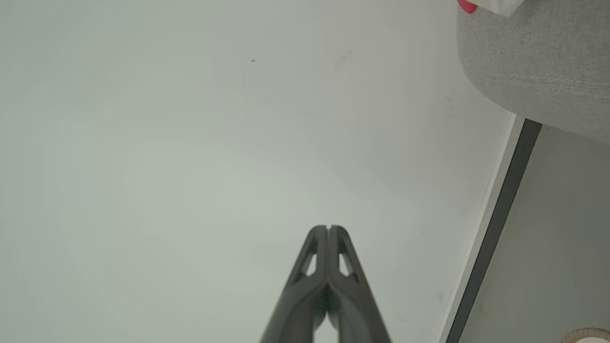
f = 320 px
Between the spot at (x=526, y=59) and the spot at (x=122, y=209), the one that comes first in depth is the spot at (x=526, y=59).
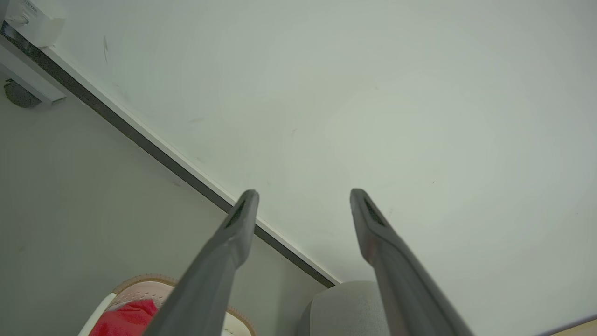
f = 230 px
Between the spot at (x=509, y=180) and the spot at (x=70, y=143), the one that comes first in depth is the spot at (x=70, y=143).
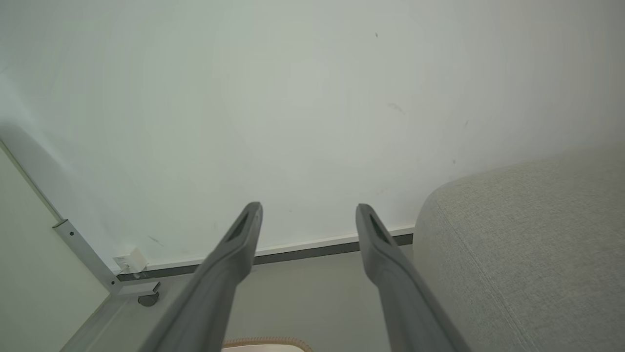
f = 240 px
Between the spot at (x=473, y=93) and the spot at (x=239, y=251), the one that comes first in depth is the spot at (x=239, y=251).
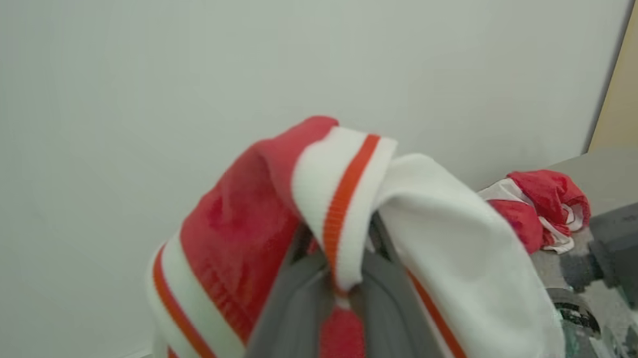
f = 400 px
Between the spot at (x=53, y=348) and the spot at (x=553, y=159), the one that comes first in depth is the spot at (x=53, y=348).
